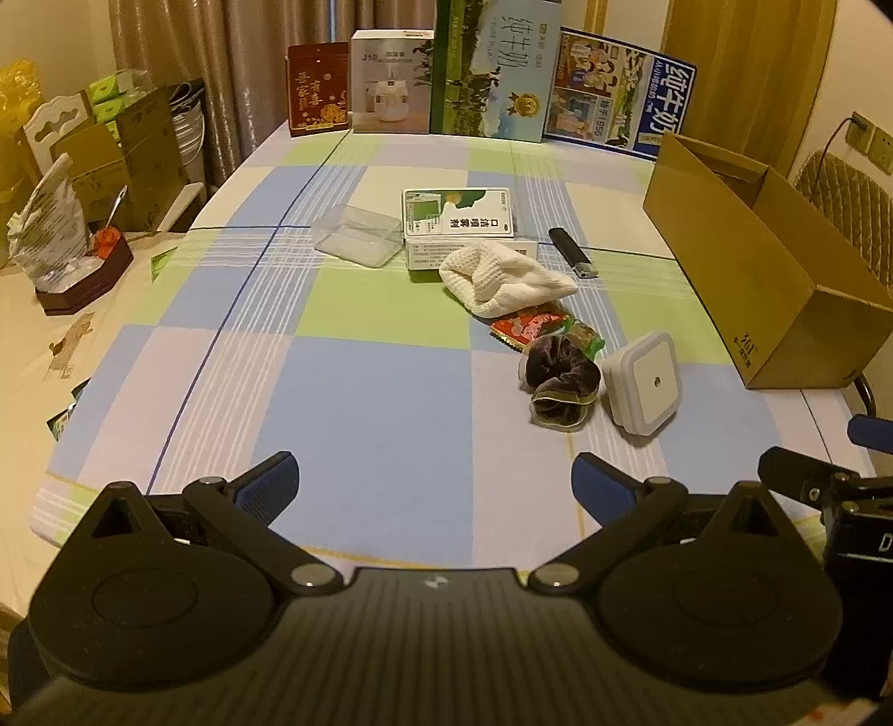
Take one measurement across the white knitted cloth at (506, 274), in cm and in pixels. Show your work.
True span: about 5.9 cm
Opposite edges: (497, 242), (517, 310)
Apparent span = sqrt((517 - 497)^2 + (310 - 242)^2) = 71 px
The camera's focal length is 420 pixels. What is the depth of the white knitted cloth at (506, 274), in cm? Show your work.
Distance = focal length * true span / apparent span = 420 * 5.9 / 71 = 34.9 cm
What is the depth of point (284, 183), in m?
0.526
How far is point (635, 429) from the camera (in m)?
0.270
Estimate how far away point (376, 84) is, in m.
0.589
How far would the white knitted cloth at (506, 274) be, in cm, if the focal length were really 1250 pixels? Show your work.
Distance = focal length * true span / apparent span = 1250 * 5.9 / 71 = 103.9 cm
